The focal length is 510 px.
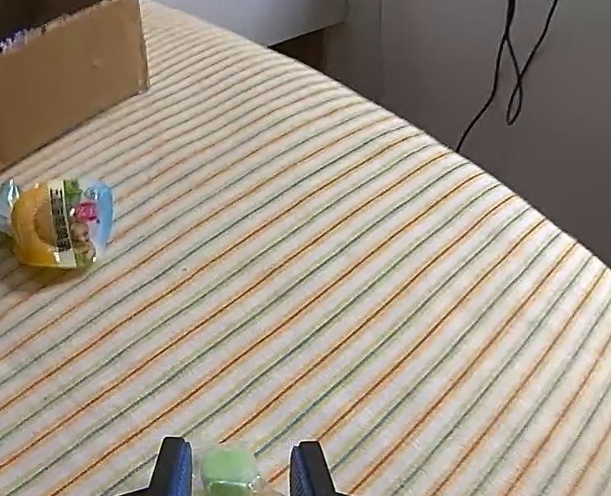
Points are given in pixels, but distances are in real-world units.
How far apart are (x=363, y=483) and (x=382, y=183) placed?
130mm

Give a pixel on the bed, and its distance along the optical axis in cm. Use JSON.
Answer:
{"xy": [396, 267], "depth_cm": 19.2}

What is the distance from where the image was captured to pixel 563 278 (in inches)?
7.74

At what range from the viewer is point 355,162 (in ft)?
0.756

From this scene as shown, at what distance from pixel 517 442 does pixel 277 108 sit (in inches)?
7.50

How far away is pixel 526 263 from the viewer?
0.200 m

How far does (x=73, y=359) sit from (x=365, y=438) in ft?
0.325

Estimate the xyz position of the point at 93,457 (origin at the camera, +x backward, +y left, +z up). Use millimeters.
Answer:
(-133, 63, -62)

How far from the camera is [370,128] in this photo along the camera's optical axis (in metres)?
0.250

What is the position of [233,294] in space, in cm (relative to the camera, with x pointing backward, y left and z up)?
(-17.8, 2.5, -1.6)

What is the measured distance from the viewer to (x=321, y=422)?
0.148m

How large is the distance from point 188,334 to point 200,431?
35mm

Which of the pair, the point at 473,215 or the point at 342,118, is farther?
the point at 342,118

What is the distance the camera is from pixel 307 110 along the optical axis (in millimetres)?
255

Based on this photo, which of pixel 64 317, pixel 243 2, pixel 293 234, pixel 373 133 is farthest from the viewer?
pixel 243 2

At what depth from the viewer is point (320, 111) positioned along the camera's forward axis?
0.838 ft

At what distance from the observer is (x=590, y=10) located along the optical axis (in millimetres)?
392

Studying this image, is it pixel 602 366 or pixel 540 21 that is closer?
pixel 602 366

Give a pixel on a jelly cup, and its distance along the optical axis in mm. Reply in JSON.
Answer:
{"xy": [55, 223], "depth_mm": 174}
